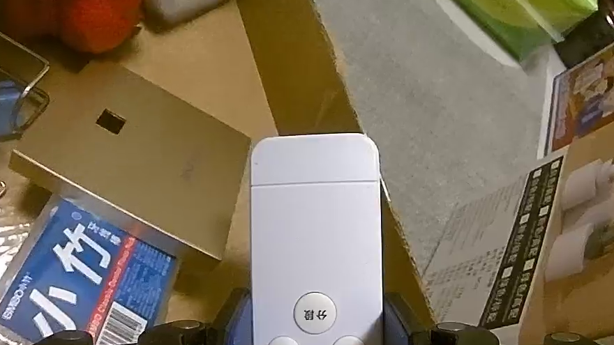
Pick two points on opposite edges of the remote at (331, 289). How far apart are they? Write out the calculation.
Real size ≈ 3.4 cm
Edge pixels: (251, 291), (383, 289)
Size in the image = sqrt((383 - 251)^2 + (291 - 289)^2) = 132 px
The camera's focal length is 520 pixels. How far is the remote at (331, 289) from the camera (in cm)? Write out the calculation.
Depth = focal length * real size / size in the image = 520 * 3.4 / 132 = 13.4 cm
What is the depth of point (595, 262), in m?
0.179
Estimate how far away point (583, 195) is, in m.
0.214
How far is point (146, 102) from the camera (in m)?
0.224
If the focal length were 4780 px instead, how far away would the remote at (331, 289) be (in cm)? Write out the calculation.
Depth = focal length * real size / size in the image = 4780 * 3.4 / 132 = 123.1 cm
